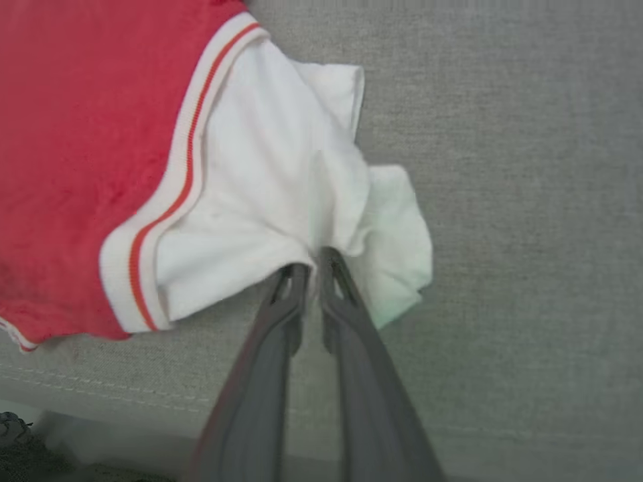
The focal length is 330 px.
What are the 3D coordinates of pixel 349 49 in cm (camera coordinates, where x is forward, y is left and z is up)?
(14.2, -1.2, 8.4)

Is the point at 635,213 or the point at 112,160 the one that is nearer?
the point at 635,213

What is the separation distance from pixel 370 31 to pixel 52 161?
16.2 cm

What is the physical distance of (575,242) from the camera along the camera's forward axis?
128mm

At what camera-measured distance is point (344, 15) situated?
0.144 metres

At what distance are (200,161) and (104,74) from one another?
0.075 meters

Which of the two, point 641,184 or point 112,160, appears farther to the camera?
point 112,160

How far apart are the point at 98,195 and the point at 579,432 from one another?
0.733 ft

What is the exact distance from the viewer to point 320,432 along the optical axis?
0.439 ft

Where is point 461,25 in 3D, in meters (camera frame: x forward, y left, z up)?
(0.139, -0.060, 0.093)

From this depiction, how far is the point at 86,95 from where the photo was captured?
0.504 feet

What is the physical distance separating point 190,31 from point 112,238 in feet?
0.336

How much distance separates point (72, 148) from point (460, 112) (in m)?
0.179

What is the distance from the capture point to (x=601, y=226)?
127mm

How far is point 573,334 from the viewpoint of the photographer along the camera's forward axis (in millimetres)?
127

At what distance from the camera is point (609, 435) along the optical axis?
122 millimetres

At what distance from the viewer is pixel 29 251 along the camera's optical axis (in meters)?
0.139

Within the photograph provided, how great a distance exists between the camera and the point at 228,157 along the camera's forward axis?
0.139m

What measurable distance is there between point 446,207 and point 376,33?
0.268ft

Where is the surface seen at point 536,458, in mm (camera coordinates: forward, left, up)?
(124, -82, -83)
